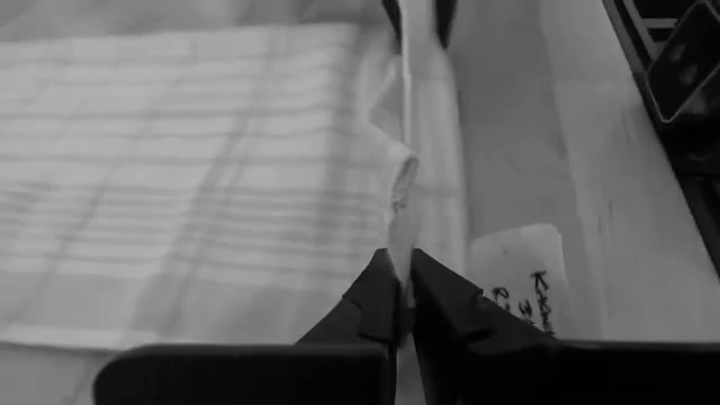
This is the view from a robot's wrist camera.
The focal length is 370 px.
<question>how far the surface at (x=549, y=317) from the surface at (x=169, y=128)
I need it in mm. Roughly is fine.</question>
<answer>228 millimeters</answer>
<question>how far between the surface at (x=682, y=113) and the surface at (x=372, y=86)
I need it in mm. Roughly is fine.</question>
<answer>160 millimeters</answer>
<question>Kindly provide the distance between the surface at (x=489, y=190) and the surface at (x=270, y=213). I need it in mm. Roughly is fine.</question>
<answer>107 millimeters</answer>
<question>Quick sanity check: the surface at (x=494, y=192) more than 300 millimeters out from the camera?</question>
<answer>no</answer>
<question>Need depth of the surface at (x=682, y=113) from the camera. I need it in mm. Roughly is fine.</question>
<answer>170 millimeters</answer>
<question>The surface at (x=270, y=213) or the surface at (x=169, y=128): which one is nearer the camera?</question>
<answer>the surface at (x=270, y=213)</answer>
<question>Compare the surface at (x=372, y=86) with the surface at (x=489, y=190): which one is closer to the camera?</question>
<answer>the surface at (x=489, y=190)</answer>
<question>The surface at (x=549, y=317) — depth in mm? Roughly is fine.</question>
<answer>130 millimeters</answer>
